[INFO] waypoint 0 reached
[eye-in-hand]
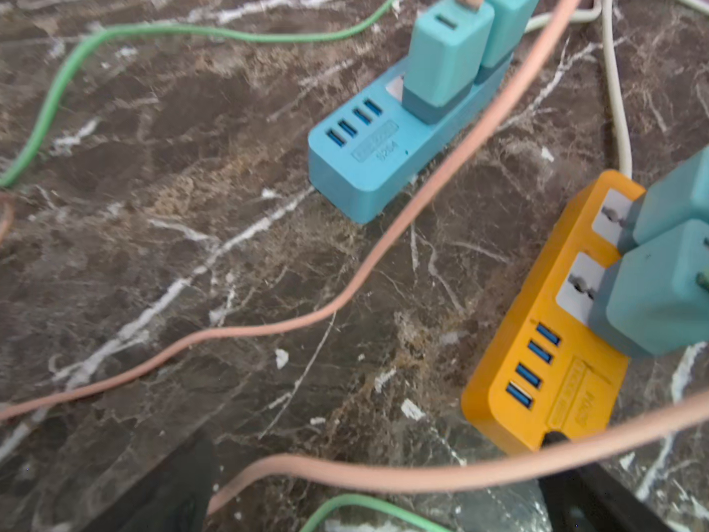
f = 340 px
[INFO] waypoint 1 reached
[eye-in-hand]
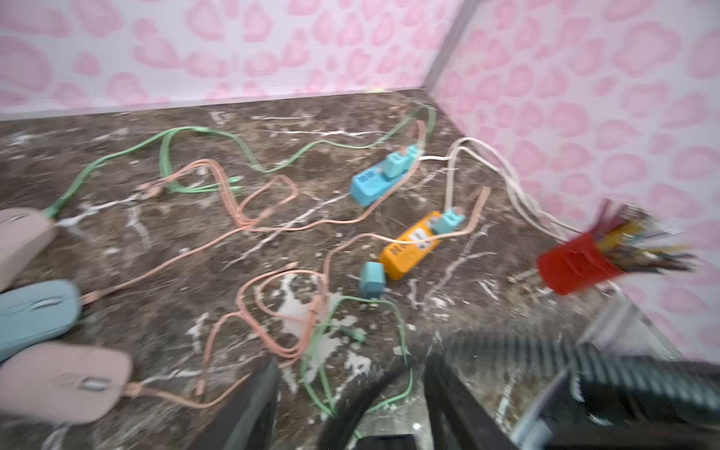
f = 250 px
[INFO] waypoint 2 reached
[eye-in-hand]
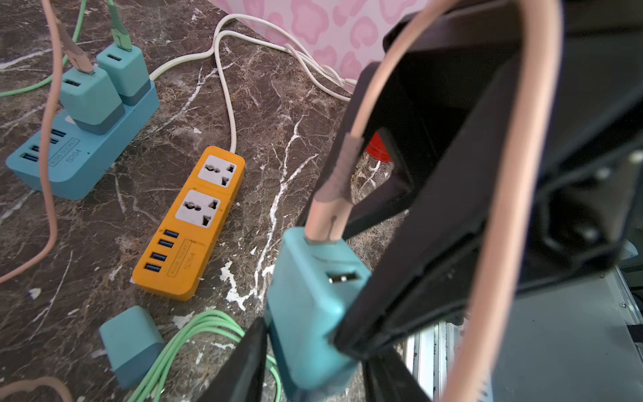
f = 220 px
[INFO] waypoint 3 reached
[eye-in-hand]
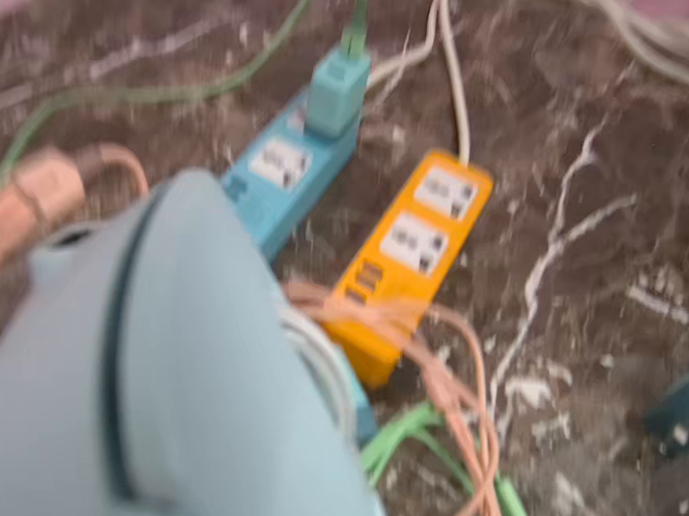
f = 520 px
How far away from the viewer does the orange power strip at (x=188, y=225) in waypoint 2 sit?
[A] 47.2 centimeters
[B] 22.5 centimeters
[B] 22.5 centimeters

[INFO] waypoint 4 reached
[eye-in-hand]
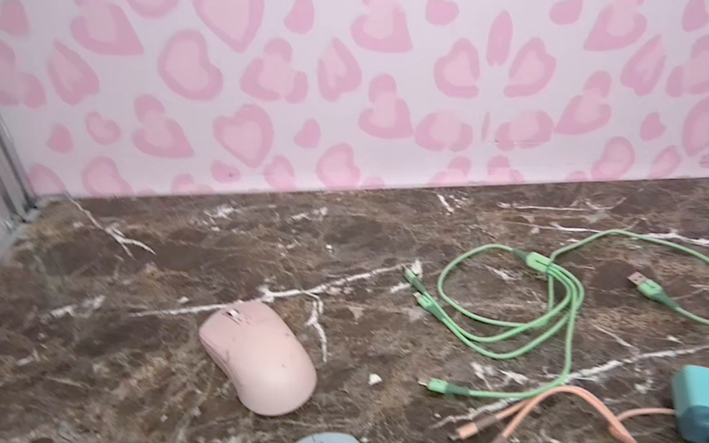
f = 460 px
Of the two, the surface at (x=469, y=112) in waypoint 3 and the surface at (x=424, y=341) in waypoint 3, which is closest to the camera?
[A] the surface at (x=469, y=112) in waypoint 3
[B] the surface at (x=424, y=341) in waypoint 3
[B] the surface at (x=424, y=341) in waypoint 3

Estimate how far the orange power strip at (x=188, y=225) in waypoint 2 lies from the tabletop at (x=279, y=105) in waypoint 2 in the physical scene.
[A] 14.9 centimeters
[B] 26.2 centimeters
[B] 26.2 centimeters

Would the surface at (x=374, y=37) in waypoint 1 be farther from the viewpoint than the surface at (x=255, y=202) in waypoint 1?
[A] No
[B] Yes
[B] Yes

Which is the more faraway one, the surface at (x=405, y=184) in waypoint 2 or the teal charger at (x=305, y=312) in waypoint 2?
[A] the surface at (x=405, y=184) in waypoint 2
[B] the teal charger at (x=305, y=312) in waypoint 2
[A] the surface at (x=405, y=184) in waypoint 2

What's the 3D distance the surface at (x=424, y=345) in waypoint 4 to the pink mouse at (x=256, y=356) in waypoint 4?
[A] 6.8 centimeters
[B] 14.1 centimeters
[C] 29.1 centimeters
[B] 14.1 centimeters

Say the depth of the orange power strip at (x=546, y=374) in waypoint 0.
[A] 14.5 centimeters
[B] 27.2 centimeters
[A] 14.5 centimeters

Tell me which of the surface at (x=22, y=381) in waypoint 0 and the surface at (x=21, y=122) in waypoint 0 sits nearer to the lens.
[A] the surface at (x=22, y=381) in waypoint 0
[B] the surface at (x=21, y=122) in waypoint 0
[A] the surface at (x=22, y=381) in waypoint 0

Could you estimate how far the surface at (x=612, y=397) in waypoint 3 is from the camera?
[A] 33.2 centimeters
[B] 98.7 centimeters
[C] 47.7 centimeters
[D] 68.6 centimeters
[A] 33.2 centimeters

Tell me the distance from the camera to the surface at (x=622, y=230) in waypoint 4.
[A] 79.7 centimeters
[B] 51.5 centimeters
[B] 51.5 centimeters

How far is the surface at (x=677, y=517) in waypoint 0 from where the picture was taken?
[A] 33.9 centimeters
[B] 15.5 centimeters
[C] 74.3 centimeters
[B] 15.5 centimeters

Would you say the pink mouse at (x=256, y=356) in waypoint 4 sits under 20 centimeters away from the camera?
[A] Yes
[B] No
[B] No

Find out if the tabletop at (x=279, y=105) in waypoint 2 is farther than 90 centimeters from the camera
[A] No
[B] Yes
[A] No

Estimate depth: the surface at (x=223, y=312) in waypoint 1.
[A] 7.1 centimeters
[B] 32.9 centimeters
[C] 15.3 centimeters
[B] 32.9 centimeters

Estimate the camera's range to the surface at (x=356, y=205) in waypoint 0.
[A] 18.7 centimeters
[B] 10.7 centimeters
[A] 18.7 centimeters

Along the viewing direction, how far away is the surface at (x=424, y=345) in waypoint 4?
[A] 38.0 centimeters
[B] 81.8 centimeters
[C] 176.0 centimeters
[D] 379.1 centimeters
[A] 38.0 centimeters

